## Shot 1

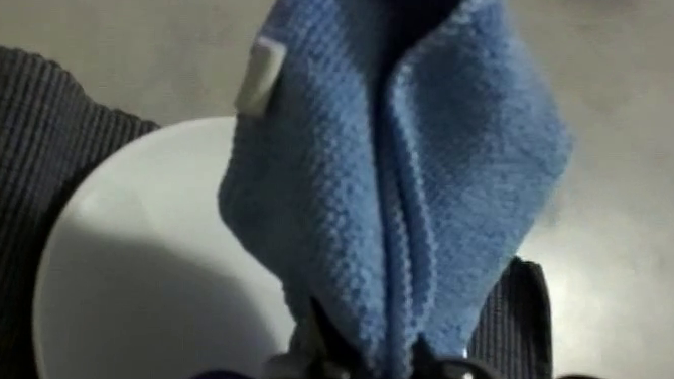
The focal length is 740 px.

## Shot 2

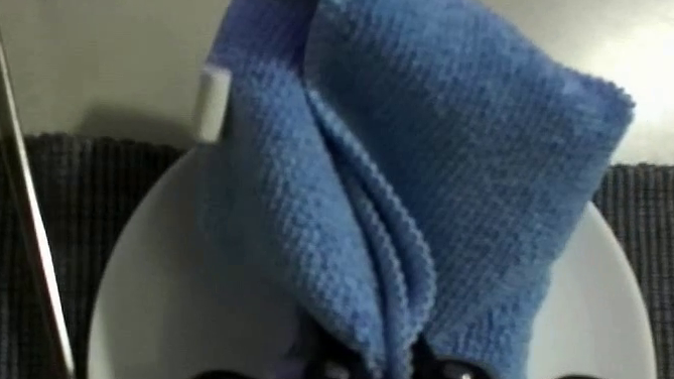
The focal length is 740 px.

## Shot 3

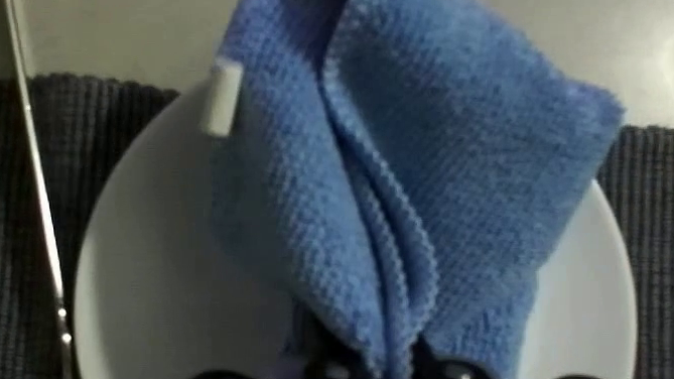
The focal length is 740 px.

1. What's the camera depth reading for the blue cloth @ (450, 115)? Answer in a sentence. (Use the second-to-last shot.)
It's roughly 14.5 centimeters from the lens.
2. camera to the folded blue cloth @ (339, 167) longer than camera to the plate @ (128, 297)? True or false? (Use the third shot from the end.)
false
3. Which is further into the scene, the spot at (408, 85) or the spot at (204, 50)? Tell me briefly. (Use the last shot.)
The spot at (204, 50).
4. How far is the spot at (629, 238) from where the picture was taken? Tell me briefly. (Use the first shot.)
32.5 centimeters, roughly.
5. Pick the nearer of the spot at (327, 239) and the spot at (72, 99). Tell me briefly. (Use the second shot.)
The spot at (327, 239), by the look of it.
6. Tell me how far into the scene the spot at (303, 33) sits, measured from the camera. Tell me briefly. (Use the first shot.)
Depth: 14.5 centimeters.
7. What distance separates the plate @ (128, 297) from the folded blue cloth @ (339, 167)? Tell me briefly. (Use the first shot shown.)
Approximately 9.8 centimeters.
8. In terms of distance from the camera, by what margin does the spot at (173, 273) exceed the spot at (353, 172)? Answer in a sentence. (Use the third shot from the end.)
The spot at (173, 273) is farther by 7.9 centimeters.
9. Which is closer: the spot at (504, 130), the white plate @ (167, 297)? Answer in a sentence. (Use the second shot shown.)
The spot at (504, 130) is nearer.
